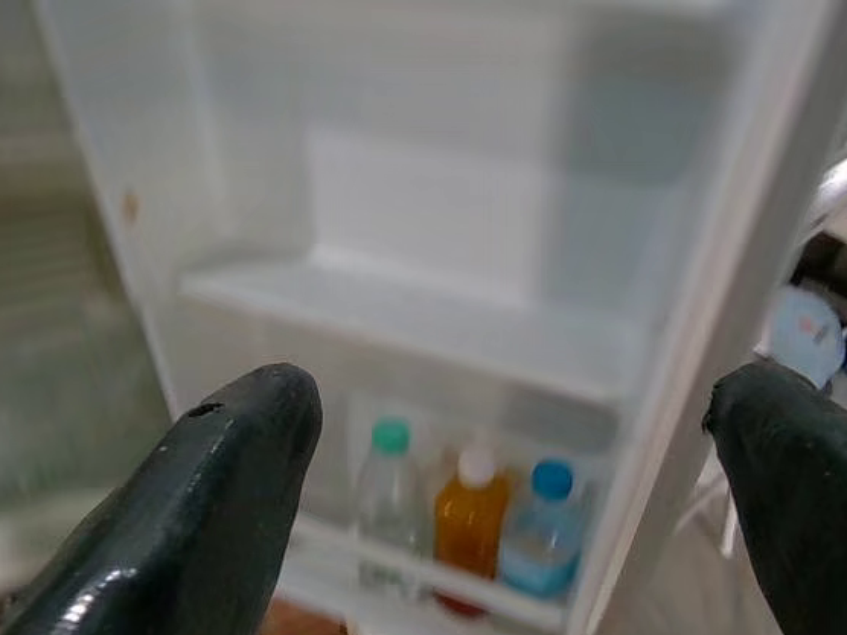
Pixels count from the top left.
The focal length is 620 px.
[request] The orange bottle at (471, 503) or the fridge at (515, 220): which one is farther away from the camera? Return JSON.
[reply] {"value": "orange bottle"}
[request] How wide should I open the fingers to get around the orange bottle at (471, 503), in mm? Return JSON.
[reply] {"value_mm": 57}
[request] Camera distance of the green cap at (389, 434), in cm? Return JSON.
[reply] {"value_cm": 47.7}
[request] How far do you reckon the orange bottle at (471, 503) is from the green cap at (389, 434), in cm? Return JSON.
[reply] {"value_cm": 8.5}
